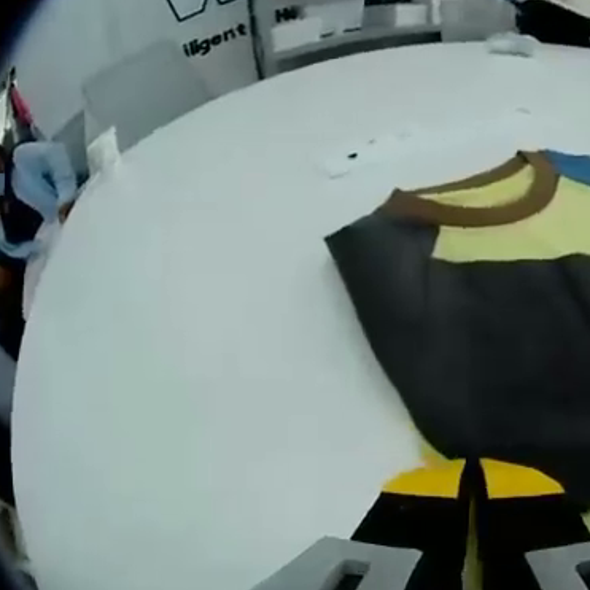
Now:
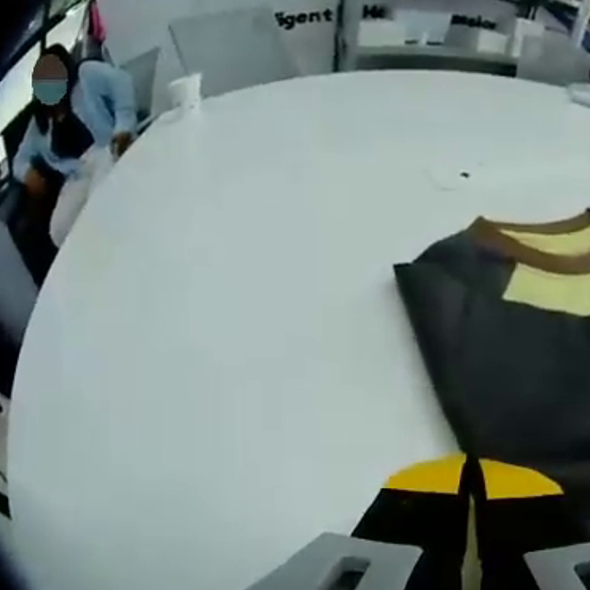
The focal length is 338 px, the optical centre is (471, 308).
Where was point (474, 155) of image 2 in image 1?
[389, 125]
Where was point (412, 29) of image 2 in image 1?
[327, 22]
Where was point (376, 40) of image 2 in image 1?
[291, 42]
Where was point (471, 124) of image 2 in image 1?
[382, 98]
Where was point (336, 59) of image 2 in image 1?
[259, 69]
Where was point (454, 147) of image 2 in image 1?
[362, 125]
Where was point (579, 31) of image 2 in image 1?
out of view
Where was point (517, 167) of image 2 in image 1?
[432, 129]
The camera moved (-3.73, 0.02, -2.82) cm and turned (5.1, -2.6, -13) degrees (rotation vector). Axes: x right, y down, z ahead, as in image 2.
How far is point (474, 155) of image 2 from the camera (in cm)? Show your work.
In image 1: (389, 125)
Lens distortion: too large to triangulate
Depth ~ 35.2 cm
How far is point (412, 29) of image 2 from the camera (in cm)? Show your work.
In image 1: (327, 22)
Lens distortion: too large to triangulate
Depth ~ 150.6 cm
